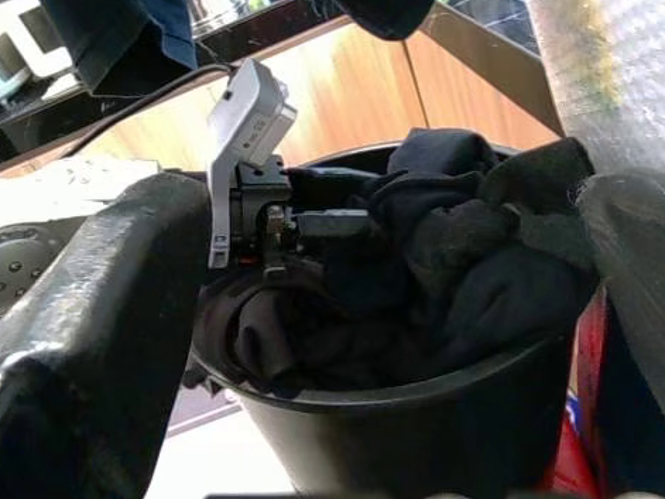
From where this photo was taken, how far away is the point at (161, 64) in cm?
52.5
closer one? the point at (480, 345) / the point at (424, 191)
point at (480, 345)
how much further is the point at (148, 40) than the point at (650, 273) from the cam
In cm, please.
42.7
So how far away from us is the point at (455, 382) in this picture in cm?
26.7
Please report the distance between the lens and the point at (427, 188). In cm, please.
32.1
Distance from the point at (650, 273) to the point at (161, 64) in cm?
52.0
